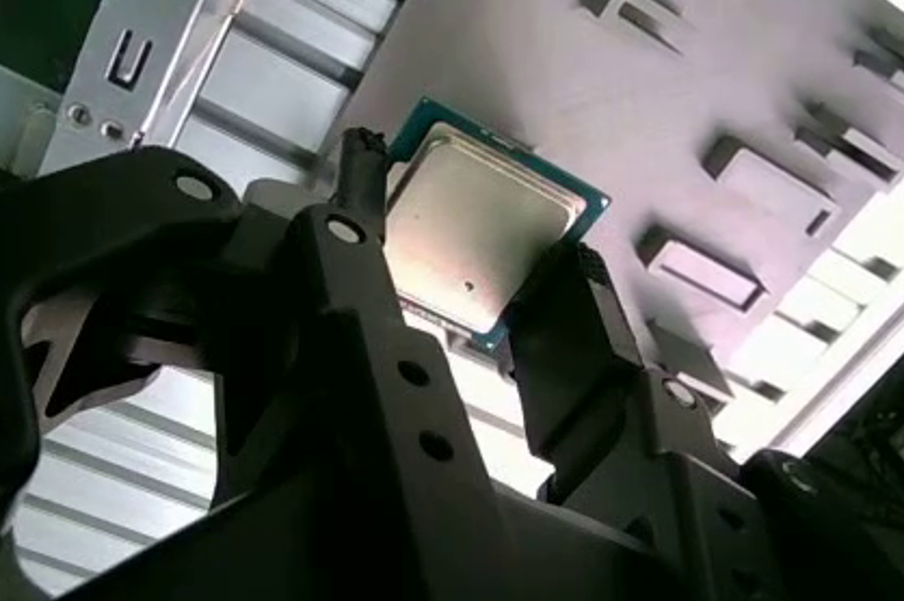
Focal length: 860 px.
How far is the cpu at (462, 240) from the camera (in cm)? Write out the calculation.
Real size ~ 3.5 cm
Edge pixels: (421, 315), (516, 145)
Size in the image = sqrt((516 - 421)**2 + (315 - 145)**2) = 195 px
Distance = focal length * real size / size in the image = 860 * 3.5 / 195 = 15.4 cm
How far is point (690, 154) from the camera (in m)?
0.357
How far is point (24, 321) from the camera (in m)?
0.082
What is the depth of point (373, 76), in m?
0.338
